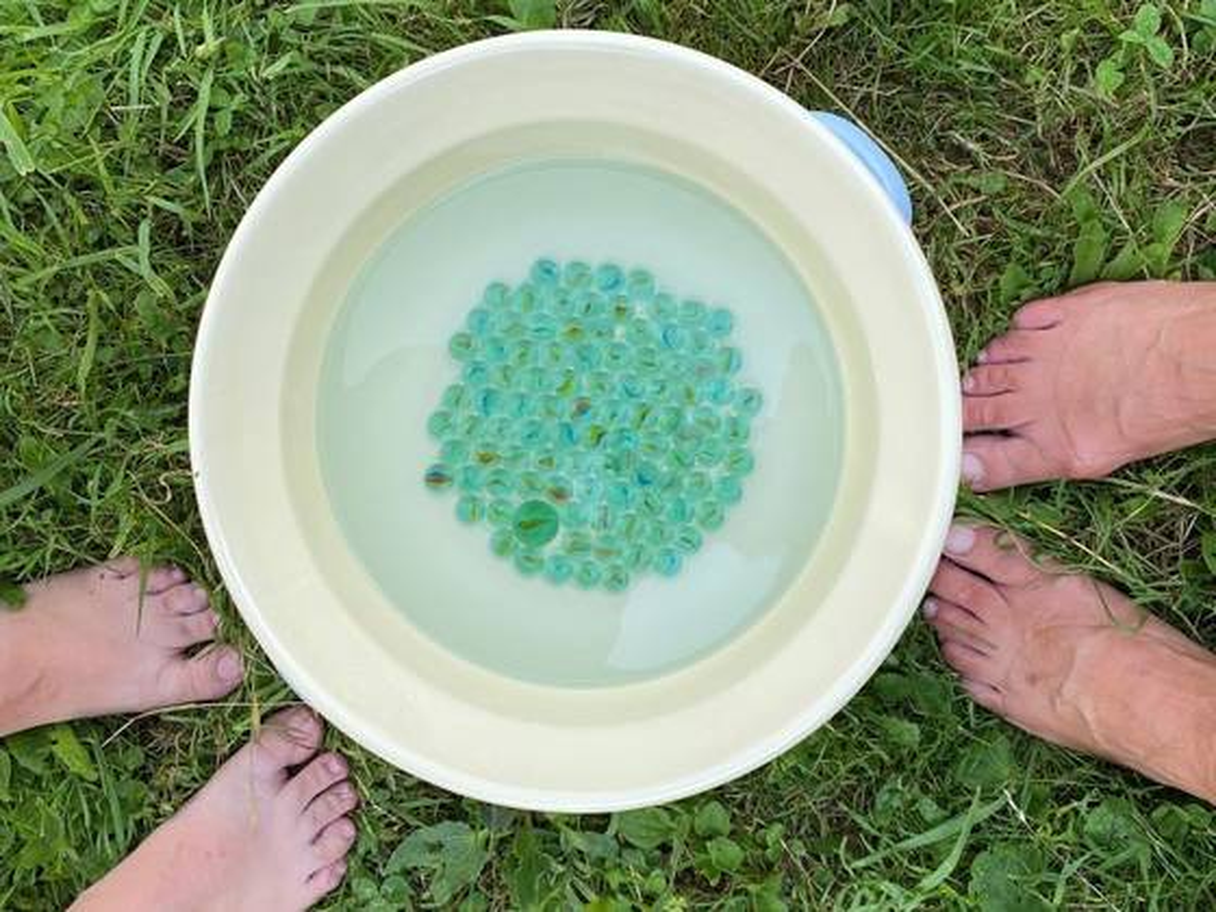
Question: What's the z-distance of the basin from the camera in centimetres?
Answer: Seen from the camera, the basin lies at a depth of 108.5 centimeters.

Question: Is the blue plastic object less than 50 centimeters from the camera?
Answer: No

Question: In the actual world, the blue plastic object located at (871, 159) is how far from the basin located at (387, 363) in centimetres?
Answer: A straight line from the blue plastic object located at (871, 159) to the basin located at (387, 363) would be 26.8 centimeters long.

